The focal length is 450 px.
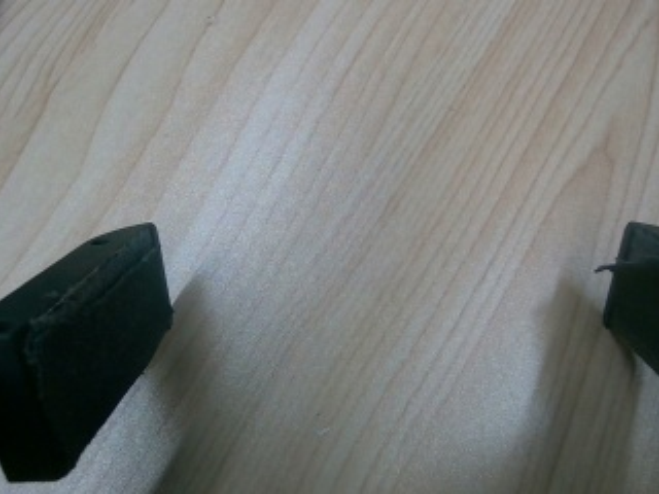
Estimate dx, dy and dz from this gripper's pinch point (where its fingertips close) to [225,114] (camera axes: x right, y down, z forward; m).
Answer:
(-0.044, -0.037, 0.009)

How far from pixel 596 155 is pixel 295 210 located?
0.078 metres

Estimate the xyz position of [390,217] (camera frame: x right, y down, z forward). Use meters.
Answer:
(0.015, -0.007, 0.106)

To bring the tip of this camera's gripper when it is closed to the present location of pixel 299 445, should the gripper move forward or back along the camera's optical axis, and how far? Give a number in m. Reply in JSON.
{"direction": "back", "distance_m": 0.023}

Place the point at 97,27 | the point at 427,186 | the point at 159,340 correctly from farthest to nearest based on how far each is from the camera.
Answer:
the point at 97,27 > the point at 427,186 > the point at 159,340

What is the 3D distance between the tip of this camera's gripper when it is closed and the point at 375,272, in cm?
1.2

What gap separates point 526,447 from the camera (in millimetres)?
86

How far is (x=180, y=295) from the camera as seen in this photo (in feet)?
0.332

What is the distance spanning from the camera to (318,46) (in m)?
0.128

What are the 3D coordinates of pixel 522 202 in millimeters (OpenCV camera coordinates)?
(47, -11, 106)

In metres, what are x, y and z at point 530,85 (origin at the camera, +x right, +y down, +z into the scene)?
(0.055, -0.045, 0.120)

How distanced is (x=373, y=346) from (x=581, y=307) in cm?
4.7

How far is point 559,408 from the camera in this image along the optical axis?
8.8cm

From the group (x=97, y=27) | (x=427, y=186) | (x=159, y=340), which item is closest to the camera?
(x=159, y=340)

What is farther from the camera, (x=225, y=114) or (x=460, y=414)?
(x=225, y=114)

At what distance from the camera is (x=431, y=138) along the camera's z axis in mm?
114

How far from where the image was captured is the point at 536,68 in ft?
0.401

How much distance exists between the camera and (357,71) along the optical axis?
0.124 meters

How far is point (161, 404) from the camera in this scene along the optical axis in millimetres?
93

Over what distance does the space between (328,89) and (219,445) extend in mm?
91

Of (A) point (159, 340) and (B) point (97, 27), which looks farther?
(B) point (97, 27)

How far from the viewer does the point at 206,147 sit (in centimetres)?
11.6

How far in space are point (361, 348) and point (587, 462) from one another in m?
0.050

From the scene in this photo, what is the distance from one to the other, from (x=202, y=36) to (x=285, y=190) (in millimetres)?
58

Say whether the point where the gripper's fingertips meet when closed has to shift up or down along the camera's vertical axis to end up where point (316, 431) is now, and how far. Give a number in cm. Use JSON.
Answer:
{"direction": "down", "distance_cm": 3.5}

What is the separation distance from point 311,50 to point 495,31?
0.177ft

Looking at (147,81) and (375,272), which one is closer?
(375,272)
